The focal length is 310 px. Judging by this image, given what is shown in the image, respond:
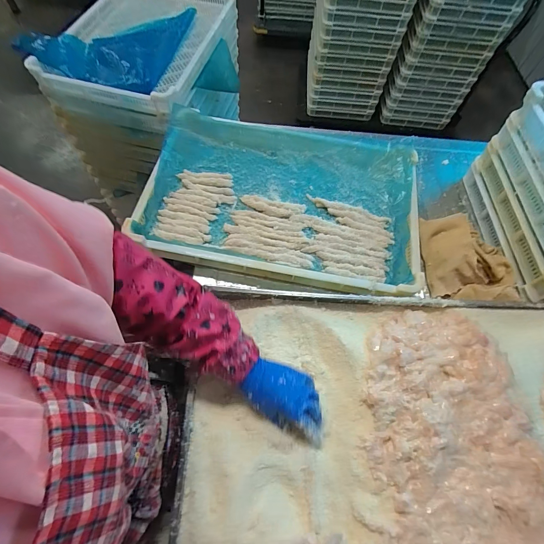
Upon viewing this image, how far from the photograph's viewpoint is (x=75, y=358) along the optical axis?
0.243m

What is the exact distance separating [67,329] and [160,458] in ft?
0.833

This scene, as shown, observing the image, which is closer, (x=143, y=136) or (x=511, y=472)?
(x=511, y=472)

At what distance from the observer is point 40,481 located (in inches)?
6.96

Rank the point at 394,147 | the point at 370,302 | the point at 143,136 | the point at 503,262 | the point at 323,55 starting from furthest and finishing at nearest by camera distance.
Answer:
the point at 323,55 → the point at 143,136 → the point at 394,147 → the point at 503,262 → the point at 370,302

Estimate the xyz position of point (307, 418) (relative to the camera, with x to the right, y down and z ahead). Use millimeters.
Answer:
(51, 208, 439)

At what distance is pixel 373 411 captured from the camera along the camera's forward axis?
468mm

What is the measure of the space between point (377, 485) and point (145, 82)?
3.327 feet

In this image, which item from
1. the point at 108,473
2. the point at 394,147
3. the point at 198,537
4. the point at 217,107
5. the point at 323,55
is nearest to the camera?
the point at 108,473

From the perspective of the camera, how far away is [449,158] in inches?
33.05

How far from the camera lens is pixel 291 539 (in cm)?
40.1

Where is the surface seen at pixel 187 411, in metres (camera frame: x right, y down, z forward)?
(-0.122, 0.200, 0.441)

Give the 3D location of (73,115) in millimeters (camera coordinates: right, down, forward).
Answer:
(-587, -463, 909)

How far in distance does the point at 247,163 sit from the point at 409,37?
53.33 inches

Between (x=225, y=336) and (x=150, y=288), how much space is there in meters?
0.114

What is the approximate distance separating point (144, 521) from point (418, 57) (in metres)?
2.063

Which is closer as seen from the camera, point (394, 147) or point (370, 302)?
point (370, 302)

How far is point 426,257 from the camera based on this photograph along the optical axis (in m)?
0.671

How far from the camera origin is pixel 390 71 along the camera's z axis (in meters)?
1.651

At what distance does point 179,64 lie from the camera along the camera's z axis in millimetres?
942

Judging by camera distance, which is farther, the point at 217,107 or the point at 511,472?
the point at 217,107

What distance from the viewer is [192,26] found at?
3.033 feet

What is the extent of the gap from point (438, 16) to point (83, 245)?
6.016ft
